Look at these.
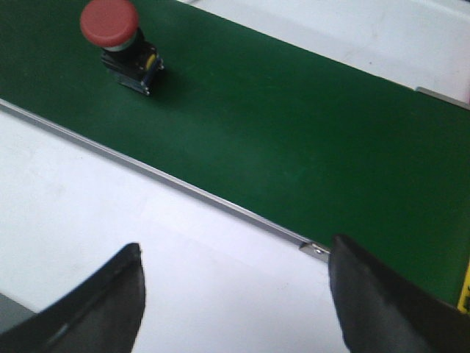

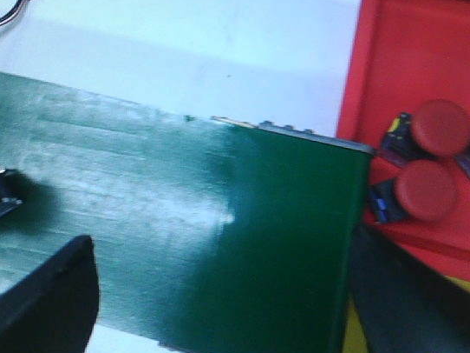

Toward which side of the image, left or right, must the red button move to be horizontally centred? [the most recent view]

left

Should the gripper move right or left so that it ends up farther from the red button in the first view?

right

